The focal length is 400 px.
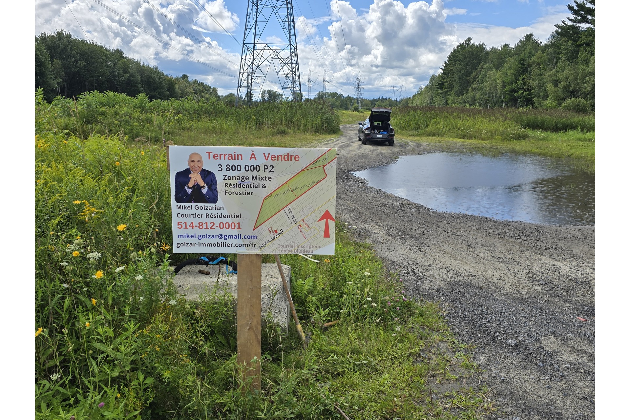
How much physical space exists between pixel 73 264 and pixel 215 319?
3.28 ft

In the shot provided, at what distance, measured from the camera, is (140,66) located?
236 ft

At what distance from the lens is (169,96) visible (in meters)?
77.7

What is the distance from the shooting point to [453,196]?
9.82m

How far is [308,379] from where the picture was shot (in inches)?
109

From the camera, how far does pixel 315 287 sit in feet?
12.5

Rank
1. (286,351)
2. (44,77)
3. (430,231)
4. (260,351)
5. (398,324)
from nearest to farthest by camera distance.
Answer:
(260,351) < (286,351) < (398,324) < (430,231) < (44,77)

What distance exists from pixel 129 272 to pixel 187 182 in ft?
2.22

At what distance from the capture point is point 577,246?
6062 mm

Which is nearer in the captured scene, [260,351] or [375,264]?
[260,351]

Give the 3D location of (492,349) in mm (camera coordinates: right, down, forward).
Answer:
(1465, 1158, 3322)

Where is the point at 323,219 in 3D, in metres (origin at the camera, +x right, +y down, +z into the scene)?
(0.06, 0.06, 2.61)

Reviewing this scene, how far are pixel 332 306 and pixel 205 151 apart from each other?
193 centimetres

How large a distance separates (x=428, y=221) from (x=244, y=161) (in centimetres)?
549

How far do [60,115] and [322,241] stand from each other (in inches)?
547

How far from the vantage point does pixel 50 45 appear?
184 feet

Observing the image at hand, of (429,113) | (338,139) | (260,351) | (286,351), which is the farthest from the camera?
(429,113)

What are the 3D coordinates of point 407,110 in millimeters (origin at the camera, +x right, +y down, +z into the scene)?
(6689, -7214, 29172)

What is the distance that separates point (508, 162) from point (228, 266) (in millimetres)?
15010

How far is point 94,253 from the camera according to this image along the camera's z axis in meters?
2.45

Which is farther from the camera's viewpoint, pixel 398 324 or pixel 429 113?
pixel 429 113

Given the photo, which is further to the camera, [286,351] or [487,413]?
[286,351]

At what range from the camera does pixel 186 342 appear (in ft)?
8.30
